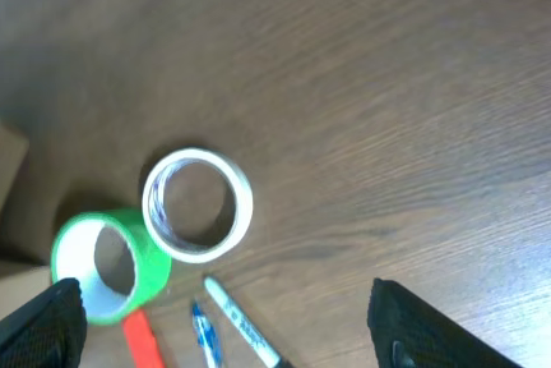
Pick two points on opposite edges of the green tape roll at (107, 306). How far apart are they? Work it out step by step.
Actual span ~ 8.9 cm
Edges: (77, 216), (138, 307)
Span in pixels = sqrt((138 - 77)**2 + (307 - 216)**2) = 110 px
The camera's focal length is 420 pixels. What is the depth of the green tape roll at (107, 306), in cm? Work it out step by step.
Distance = focal length * actual span / span in pixels = 420 * 8.9 / 110 = 34.0 cm
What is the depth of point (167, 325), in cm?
36.6
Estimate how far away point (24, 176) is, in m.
0.421
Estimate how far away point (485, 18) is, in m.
0.295
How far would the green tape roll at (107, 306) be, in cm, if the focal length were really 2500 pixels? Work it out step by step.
Distance = focal length * actual span / span in pixels = 2500 * 8.9 / 110 = 202.3 cm
